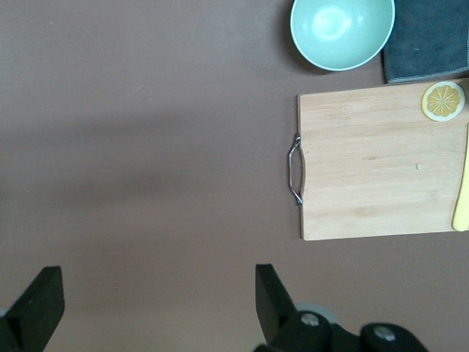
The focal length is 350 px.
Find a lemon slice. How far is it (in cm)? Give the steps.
Location: (444, 98)
Edge pixels: (443, 82), (443, 121)
Apparent size = 121 − 82 = 39 px
Physical size ≈ 5.7 cm
Depth = focal length × physical size / apparent size = 350 × 5.7 / 39 = 51.2 cm
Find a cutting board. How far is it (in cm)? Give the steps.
Location: (383, 165)
Edge pixels: (382, 86), (390, 234)
Apparent size = √((390 − 382)² + (234 − 86)²) = 148 px
Physical size ≈ 23.5 cm
Depth = focal length × physical size / apparent size = 350 × 23.5 / 148 = 55.6 cm
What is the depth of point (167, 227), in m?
0.588
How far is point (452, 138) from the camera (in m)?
0.518
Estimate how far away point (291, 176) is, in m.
0.552
